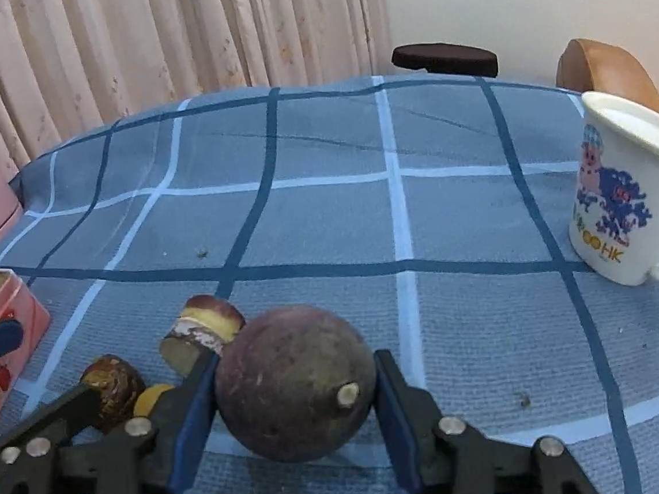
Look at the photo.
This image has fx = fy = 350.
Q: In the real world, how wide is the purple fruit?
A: 4.7 centimeters
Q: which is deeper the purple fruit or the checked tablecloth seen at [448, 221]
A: the checked tablecloth
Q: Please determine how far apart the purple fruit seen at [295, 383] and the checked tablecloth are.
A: 17.1 centimeters
